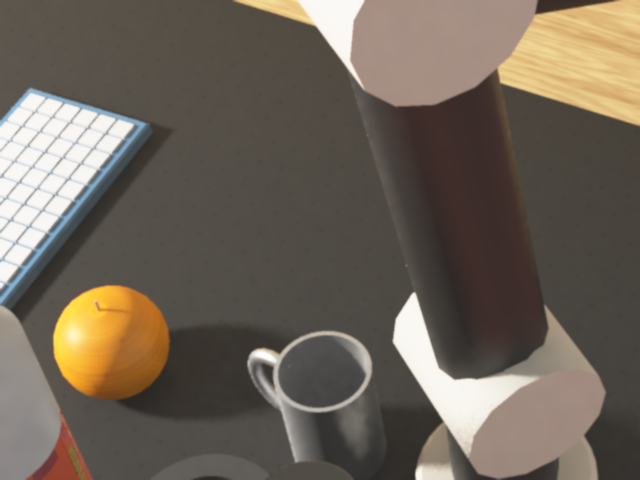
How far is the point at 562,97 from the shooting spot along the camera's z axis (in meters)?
1.270

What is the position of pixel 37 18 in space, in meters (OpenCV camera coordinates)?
(-0.268, -0.210, 1.444)

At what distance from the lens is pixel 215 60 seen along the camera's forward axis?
4.491 ft

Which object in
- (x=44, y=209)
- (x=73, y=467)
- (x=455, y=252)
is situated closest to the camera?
(x=455, y=252)

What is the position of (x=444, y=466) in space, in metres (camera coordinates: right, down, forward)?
(0.083, 0.151, 1.014)

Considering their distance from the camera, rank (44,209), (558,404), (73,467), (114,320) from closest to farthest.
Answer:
(558,404)
(73,467)
(114,320)
(44,209)

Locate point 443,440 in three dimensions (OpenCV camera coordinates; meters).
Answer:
(0.083, 0.135, 1.027)

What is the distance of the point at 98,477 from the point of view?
1088mm

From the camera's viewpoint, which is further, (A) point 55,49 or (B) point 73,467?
(A) point 55,49

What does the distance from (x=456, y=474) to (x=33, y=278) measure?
0.414 metres

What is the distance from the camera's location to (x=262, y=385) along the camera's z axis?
1072 mm

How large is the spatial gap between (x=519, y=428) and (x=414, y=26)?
325mm

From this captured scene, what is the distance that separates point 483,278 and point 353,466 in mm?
282

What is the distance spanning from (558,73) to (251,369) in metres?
0.385

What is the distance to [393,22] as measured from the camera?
2.060 feet

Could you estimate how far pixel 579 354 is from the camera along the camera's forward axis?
888 mm

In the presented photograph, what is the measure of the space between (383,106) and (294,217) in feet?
1.741

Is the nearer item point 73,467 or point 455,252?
point 455,252

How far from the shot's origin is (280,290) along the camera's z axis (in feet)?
3.872

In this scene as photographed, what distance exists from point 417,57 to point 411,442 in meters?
0.478

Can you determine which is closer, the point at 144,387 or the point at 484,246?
the point at 484,246

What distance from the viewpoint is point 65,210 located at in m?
1.248

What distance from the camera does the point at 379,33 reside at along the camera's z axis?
2.063ft
